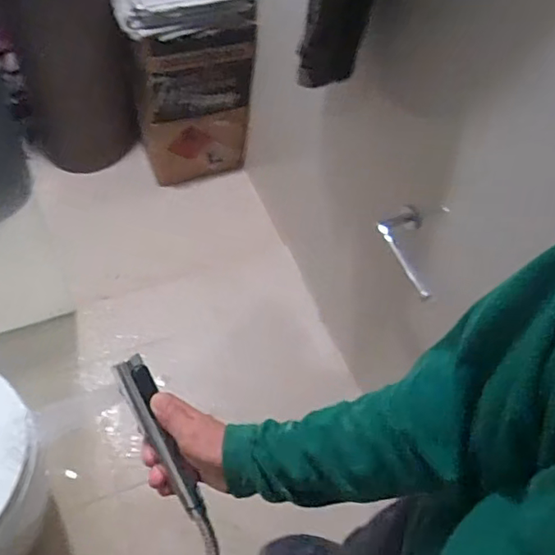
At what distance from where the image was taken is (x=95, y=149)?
5.643 ft

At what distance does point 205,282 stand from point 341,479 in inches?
43.29

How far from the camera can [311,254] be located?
1.577 meters

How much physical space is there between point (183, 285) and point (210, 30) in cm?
68.1

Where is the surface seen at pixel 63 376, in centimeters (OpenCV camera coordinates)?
(-52.3, 23.8, 133.4)

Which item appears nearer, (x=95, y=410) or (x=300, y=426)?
(x=300, y=426)

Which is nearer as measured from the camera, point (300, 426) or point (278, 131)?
point (300, 426)

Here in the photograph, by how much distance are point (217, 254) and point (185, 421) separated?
1092mm

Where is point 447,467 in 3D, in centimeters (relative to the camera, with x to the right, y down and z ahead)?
(12.4, 13.8, 44.0)

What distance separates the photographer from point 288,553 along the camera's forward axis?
1181 millimetres

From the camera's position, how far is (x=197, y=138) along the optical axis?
1.599m

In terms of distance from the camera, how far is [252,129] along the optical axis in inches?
63.95

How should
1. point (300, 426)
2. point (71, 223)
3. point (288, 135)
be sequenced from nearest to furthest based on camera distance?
point (300, 426) < point (71, 223) < point (288, 135)

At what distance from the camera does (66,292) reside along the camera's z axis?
140.4cm

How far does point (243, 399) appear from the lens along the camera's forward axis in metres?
1.454

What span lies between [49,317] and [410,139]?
105.4 centimetres

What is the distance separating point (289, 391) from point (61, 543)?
24.61 inches

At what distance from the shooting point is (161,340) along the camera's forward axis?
4.702ft

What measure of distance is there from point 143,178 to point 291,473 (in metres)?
1.344

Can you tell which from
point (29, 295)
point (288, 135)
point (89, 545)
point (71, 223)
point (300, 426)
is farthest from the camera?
point (288, 135)

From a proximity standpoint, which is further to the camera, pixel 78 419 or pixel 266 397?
pixel 266 397

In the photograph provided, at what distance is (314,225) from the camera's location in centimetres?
158.6

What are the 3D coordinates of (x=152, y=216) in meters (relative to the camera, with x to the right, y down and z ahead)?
(-0.382, -0.189, 1.633)
